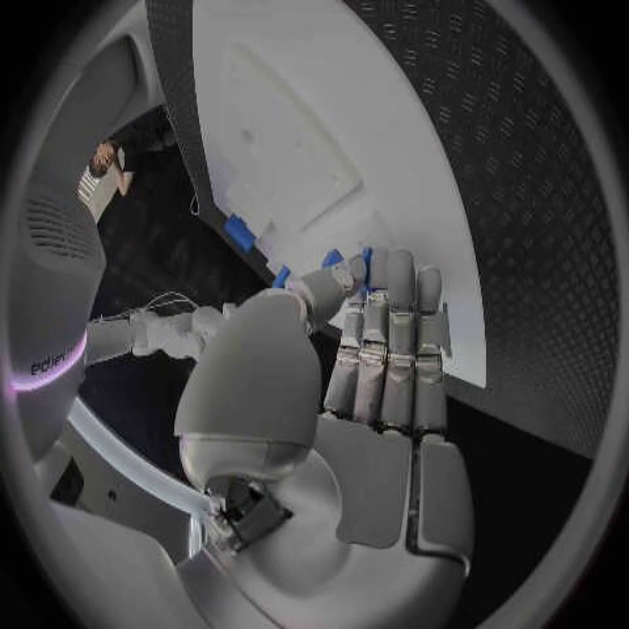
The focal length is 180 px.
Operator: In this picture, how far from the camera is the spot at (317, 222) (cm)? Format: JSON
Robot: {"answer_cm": 15.9}
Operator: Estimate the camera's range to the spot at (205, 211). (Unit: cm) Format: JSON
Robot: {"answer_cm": 44.0}
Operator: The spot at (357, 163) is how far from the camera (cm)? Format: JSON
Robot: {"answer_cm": 9.0}
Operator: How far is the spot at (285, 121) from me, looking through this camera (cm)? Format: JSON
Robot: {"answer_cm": 8.4}
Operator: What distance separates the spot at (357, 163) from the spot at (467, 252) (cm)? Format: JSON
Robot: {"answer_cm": 7.8}
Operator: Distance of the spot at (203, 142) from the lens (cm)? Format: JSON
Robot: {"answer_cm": 15.4}
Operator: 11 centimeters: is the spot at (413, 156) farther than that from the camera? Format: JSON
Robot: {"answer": false}
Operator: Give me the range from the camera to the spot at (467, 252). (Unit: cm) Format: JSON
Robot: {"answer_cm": 8.2}
